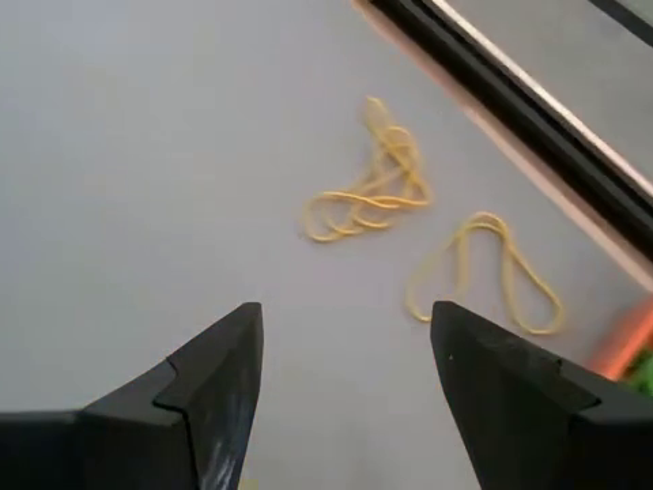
Question: Guess how far point (297, 158) is from the lens. Answer in mm. No need to be exact. Answer in JSON.
Answer: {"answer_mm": 288}

Question: Guess how far point (65, 368) is from the lens. Answer in mm. No need to be exact. Answer in JSON.
Answer: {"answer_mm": 237}

Question: Guess how far point (509, 151) is from the lens. Answer in mm. No need to be exact. Answer in JSON.
Answer: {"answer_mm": 300}

Question: Guess how far point (493, 268) is from the lens. Answer in mm. No need to be exact. Answer in JSON.
Answer: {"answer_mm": 274}

Question: Guess how far point (248, 87) is from the lens. Answer in mm. No need to be exact. Answer in JSON.
Answer: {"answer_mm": 302}

Question: Guess how far point (316, 180) is from the lens. Answer in mm. No need to be exact. Answer in JSON.
Answer: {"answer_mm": 284}

Question: i need the depth for point (627, 232)
Answer in mm. No need to be exact. Answer in JSON.
Answer: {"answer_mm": 288}

